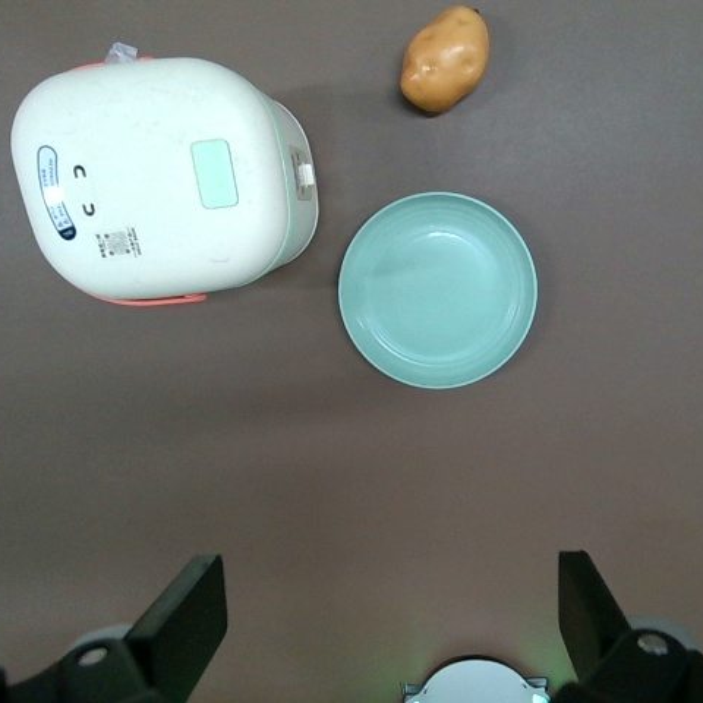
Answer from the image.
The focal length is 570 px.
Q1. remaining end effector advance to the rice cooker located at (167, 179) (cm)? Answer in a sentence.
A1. The approach depth from the fingertips to the rice cooker located at (167, 179) is about 24.8 centimetres.

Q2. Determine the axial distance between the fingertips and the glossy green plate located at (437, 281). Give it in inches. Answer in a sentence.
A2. The glossy green plate located at (437, 281) lies ahead of the gripper tips, along the gripper axis, by 17.2 inches.

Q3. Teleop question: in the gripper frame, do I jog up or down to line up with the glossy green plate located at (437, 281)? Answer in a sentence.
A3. In the end effector's frame, pointing straight at the glossy green plate located at (437, 281) requires the gripper to move up.

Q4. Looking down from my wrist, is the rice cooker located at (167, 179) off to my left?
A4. yes

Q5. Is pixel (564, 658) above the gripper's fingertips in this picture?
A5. No.

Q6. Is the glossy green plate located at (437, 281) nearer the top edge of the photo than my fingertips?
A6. Yes.

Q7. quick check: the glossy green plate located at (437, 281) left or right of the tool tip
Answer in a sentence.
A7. To bring the tool in line with the glossy green plate located at (437, 281), nudge it right.

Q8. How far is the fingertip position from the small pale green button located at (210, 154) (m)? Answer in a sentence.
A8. Measured from the fingertips, the small pale green button located at (210, 154) is 0.325 metres away.

